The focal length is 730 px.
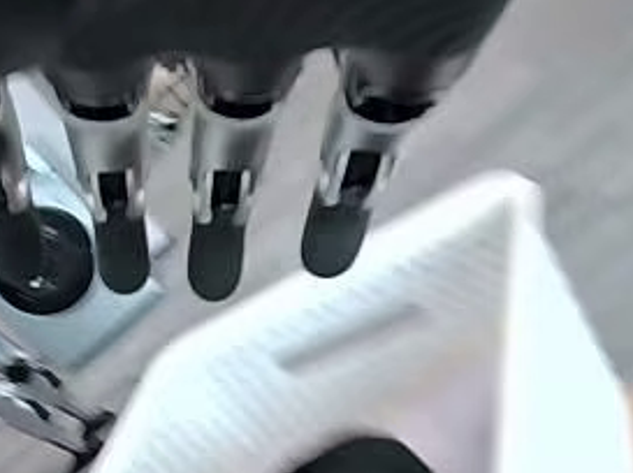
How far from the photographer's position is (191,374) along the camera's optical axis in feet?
1.299

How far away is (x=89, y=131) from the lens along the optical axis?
0.156m

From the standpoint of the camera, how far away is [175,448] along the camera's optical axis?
1.245ft

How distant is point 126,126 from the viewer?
0.159 metres

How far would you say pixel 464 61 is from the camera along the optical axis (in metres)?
0.114

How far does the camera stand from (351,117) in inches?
5.32

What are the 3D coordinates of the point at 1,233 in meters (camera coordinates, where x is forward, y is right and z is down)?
(0.146, -0.065, -0.002)

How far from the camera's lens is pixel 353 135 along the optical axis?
0.142 meters

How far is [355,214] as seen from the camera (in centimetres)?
17.4

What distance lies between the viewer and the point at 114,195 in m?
0.178
